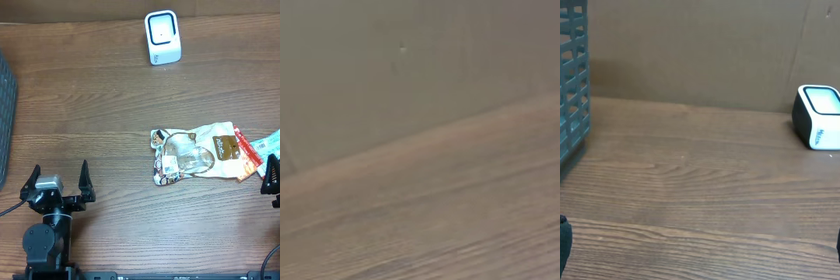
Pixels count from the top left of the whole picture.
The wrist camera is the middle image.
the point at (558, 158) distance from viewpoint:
48.0 cm
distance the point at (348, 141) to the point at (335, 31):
14.9 cm
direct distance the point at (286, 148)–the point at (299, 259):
22.6 cm
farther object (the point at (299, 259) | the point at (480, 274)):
The point at (299, 259)
